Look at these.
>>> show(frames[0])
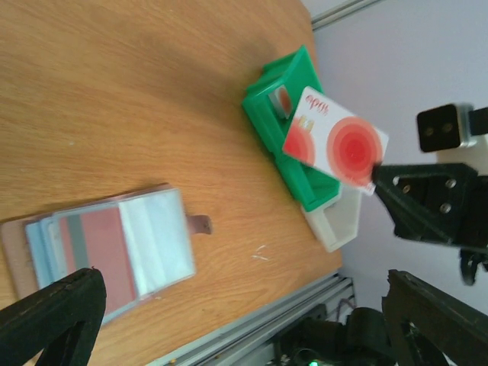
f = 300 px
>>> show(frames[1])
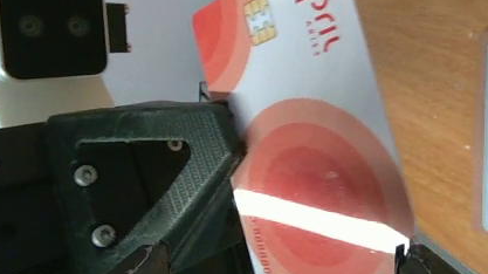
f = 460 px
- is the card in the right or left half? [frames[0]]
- Right
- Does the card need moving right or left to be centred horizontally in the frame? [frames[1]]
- Left
